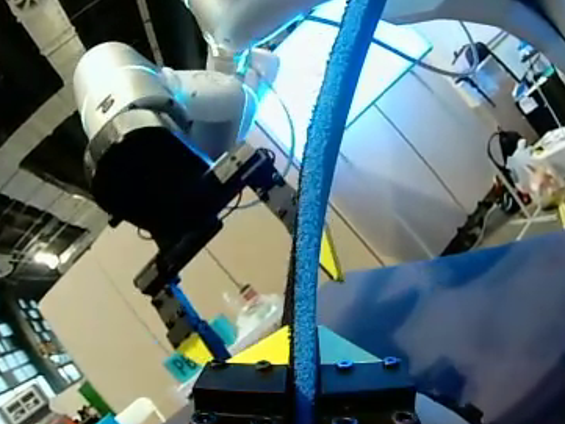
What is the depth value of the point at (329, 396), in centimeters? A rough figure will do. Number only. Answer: 7
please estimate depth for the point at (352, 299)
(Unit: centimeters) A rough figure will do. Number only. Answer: 63
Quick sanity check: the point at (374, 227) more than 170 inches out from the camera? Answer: no
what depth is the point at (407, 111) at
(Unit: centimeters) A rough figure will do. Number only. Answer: 233
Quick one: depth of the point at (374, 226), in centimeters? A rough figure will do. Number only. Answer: 214
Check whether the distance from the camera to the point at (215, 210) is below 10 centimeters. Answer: no
